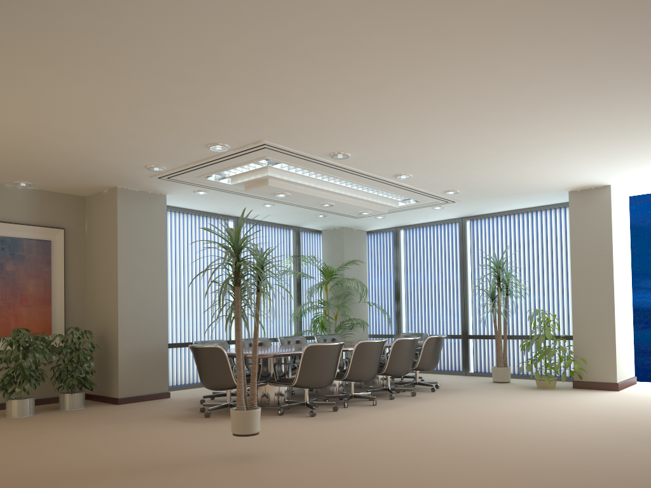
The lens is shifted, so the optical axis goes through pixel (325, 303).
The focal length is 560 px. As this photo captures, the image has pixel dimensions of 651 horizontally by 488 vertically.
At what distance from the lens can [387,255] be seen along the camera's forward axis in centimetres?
1211

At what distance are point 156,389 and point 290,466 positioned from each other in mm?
4436

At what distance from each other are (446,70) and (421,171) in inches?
119

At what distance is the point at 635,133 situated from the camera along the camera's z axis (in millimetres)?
5930

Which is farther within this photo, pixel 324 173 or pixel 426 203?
pixel 426 203

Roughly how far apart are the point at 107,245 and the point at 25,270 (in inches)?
44.5

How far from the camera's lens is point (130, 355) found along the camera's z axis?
25.9 ft

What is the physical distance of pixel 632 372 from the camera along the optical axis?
894 cm

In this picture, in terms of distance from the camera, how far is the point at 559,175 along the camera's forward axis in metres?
7.65

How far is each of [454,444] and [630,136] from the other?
12.8 feet

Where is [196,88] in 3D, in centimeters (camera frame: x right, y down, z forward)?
(-106, -176, 458)

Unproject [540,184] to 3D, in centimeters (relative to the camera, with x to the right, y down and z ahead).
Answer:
(313, -174, 819)

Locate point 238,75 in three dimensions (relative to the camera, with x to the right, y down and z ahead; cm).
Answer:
(-68, -178, 437)

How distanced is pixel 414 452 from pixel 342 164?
375 cm

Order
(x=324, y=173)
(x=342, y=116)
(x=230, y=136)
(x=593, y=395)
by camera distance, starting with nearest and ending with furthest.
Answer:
(x=342, y=116), (x=230, y=136), (x=324, y=173), (x=593, y=395)

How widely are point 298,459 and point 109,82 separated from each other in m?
3.37

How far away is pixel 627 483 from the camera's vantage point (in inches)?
147

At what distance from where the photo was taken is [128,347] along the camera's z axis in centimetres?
789

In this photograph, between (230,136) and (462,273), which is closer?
(230,136)

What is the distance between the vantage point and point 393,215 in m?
10.5

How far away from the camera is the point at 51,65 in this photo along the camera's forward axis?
414 cm

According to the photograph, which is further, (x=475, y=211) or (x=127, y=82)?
(x=475, y=211)

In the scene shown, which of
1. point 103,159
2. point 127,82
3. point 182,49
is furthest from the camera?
point 103,159
